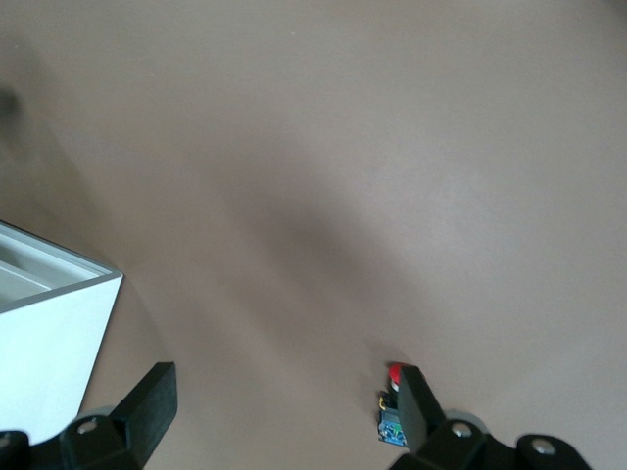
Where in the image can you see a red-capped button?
[395,374]

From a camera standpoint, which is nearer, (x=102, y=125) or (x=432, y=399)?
(x=432, y=399)

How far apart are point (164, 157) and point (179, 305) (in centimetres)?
17.1

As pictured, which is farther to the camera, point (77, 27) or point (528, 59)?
point (77, 27)

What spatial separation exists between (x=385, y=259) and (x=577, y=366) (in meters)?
0.22

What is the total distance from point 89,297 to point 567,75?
52.3 centimetres

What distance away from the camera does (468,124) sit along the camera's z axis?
1.236 feet

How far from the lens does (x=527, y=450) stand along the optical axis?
0.311ft

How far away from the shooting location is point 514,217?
0.38 meters

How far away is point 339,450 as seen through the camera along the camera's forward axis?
43.0 cm

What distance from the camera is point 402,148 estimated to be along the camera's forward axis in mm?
388

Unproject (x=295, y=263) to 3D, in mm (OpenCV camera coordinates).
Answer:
(-22, 30, 415)

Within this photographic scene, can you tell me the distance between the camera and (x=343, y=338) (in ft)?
1.36

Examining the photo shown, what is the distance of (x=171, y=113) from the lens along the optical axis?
41.7 centimetres

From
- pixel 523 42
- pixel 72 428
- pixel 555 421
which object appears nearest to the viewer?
pixel 72 428

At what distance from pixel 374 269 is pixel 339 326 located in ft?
0.24

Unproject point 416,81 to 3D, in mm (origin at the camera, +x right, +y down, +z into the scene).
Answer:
(101, -156, 379)

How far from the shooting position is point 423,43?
0.38m
